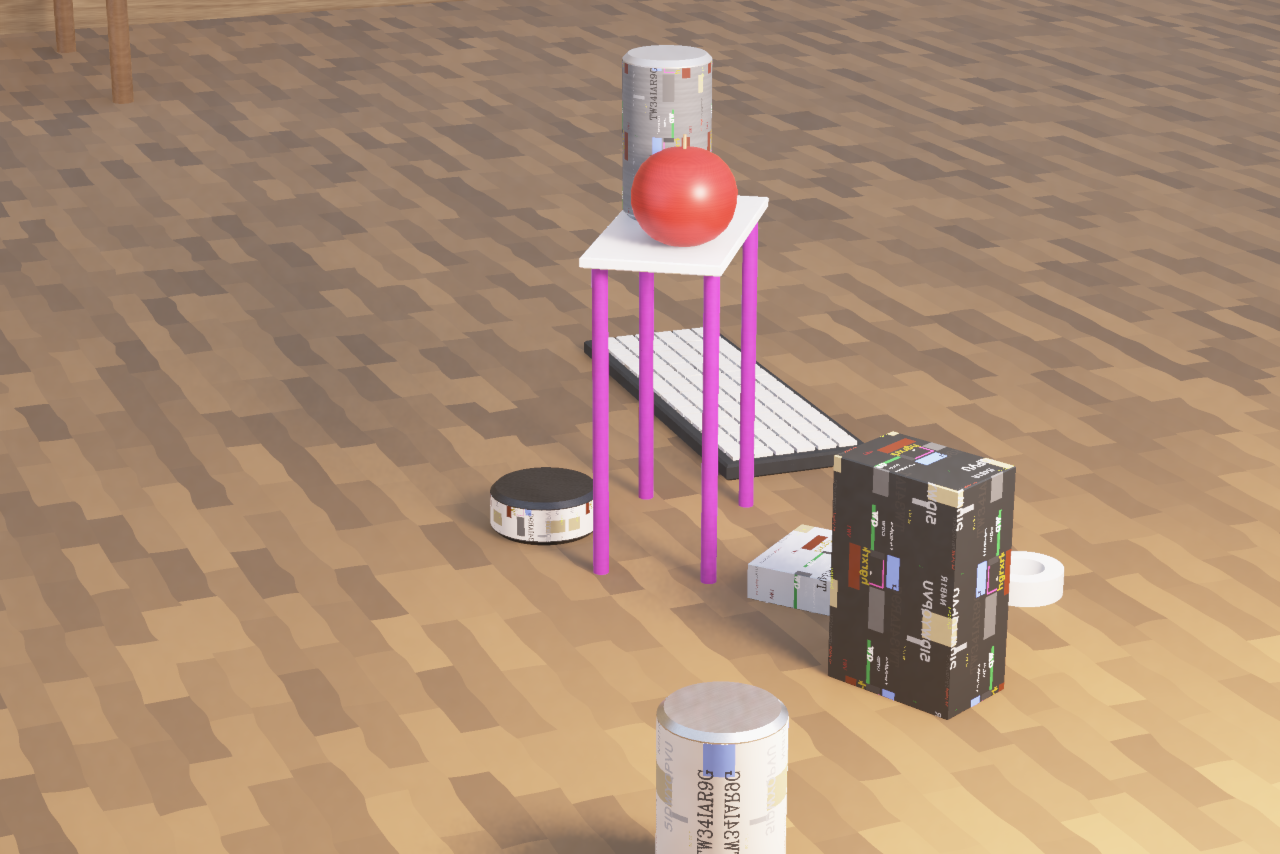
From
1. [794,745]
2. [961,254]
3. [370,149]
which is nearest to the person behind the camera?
[794,745]

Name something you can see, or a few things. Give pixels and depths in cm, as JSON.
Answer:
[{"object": "keyboard", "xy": [778, 405], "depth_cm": 218.6}]

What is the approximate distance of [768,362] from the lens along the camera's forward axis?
2354 millimetres

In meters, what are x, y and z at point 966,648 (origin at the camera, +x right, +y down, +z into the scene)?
(0.212, 0.144, 1.644)

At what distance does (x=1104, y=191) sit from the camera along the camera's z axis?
2961mm

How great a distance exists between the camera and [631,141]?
185.5 centimetres

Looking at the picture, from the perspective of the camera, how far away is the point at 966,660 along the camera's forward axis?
5.404 feet

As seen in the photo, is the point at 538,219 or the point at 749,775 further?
the point at 538,219

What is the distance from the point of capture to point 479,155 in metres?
3.13

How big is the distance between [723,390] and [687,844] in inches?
33.92

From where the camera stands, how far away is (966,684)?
65.11 inches

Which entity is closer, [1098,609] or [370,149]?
[1098,609]

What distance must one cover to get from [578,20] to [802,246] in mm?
1354

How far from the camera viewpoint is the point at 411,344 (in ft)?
7.89

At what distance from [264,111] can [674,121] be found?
5.323 feet

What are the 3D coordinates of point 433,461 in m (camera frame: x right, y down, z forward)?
(-0.172, 0.029, 2.103)

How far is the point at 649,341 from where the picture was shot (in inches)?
77.87

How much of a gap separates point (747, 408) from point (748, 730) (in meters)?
0.62
